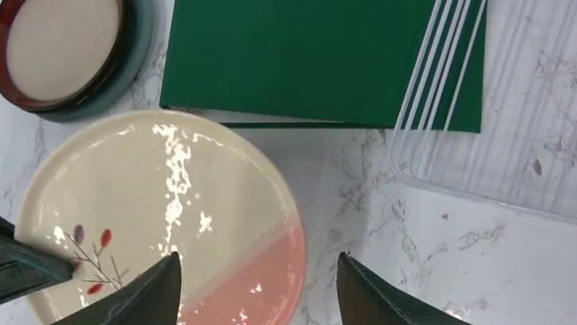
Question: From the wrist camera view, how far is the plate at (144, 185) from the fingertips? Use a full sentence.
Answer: From the end effector fingertips to the plate at (144, 185) it is 15.0 cm.

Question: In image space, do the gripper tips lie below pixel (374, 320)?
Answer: No.

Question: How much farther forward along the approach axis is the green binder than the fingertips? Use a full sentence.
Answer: The forward offset of the green binder from the gripper's fingertips along the tool axis is 25.7 cm.

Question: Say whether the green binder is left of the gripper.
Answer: No

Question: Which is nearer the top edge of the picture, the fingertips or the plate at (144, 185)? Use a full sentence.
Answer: The plate at (144, 185) is nearer the top of the picture than the fingertips.

